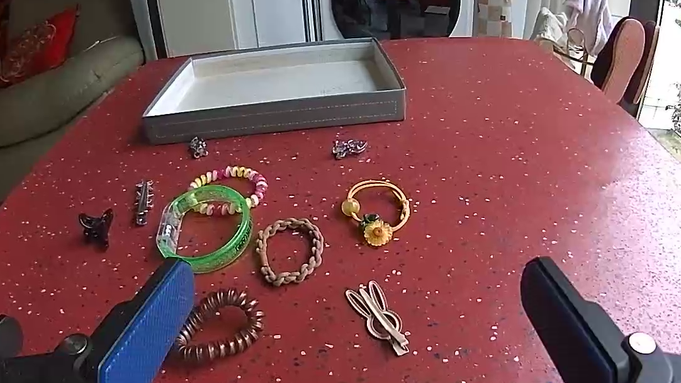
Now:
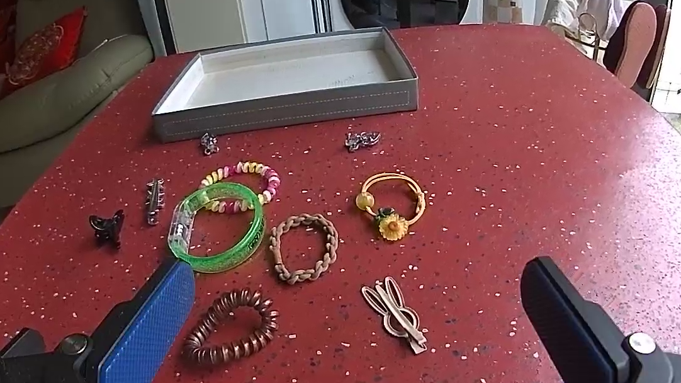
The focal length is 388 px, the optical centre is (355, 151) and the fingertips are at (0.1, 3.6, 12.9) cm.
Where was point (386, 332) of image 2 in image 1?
[369, 334]
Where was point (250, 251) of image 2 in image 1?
[237, 252]
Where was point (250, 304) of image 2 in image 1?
[236, 304]
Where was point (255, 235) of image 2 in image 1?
[242, 237]
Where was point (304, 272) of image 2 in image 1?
[289, 274]
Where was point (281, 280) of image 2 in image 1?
[266, 281]
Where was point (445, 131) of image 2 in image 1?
[431, 141]
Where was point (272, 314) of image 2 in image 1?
[258, 315]
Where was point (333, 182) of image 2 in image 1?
[319, 188]
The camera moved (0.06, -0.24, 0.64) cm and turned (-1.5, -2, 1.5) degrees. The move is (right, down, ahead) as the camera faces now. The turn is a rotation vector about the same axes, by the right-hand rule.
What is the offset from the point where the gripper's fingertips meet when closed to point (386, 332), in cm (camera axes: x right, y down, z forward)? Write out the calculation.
Same point in image 1: (369, 334)
Lens distortion: too large to triangulate
Depth by eye: about 20.2 cm
Right of the camera: about 1.7 cm
Down from the camera: about 10.2 cm
Offset = (right, down, depth) - fingertips = (1.7, 10.2, 20.2) - (0.1, 3.6, 12.9) = (1.6, 6.6, 7.3) cm
If I closed now, would that point be between the fingertips? no
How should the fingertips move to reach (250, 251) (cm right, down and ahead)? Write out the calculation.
Same point in image 1: (237, 252)
Lens distortion: small
Corrected for the turn = (237, 252) rotated by (1.5, 2, -1.5) degrees = (255, 243)
Parallax in y = 243 - 251 = -8 px, too small to triangulate
Depth by eye: about 25.3 cm
Right of the camera: about -7.2 cm
Down from the camera: about 6.8 cm
Offset = (right, down, depth) - fingertips = (-7.2, 6.8, 25.3) - (0.1, 3.6, 12.9) = (-7.3, 3.2, 12.4) cm
If I closed now, would that point be between the fingertips? no
